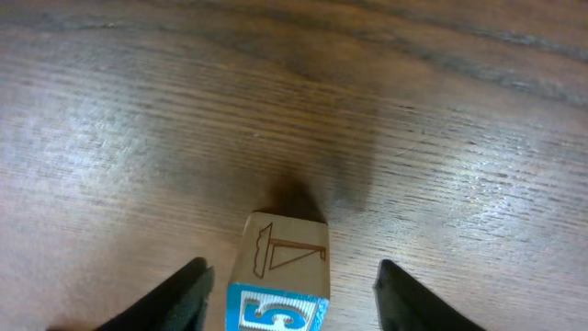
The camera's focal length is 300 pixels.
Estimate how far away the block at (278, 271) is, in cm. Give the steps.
Actual size ~ 2.9 cm
Edge pixels: (232, 271), (329, 271)
Size in the image = 329 - 232 = 97 px
Distance = focal length * actual size / size in the image = 300 * 2.9 / 97 = 9.0 cm
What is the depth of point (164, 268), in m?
0.134
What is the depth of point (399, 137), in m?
0.089
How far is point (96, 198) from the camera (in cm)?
11.4
